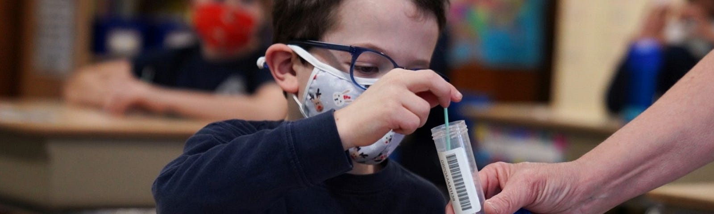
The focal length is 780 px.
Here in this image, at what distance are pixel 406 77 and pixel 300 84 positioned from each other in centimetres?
28

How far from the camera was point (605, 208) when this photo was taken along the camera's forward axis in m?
1.12

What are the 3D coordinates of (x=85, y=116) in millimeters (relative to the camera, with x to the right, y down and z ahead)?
(-972, 34, 2795)

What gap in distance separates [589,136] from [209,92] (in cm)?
163

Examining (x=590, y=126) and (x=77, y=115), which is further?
(x=590, y=126)

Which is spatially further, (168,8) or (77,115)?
(168,8)

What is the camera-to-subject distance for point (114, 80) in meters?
3.17

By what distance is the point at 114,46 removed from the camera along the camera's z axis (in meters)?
5.22

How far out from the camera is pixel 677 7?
4848 millimetres

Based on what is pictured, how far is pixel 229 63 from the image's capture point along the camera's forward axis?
3.09 meters

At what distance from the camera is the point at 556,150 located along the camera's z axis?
3.67 meters

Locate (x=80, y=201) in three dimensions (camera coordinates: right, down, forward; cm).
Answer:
(-84, 29, 238)

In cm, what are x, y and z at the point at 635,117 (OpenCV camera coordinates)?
(42, 2, 117)

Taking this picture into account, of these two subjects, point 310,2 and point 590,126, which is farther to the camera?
point 590,126

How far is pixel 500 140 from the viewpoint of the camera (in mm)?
4121

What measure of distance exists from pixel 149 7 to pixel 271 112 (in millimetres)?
2888

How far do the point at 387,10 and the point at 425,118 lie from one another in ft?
0.71

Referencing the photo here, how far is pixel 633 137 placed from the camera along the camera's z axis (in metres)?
1.11

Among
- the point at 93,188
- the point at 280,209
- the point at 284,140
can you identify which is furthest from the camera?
the point at 93,188

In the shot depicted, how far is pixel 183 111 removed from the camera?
2912 mm

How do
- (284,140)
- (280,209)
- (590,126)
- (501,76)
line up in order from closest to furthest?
(284,140) → (280,209) → (590,126) → (501,76)

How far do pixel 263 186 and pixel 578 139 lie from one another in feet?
9.14

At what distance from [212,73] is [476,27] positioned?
3.90 meters
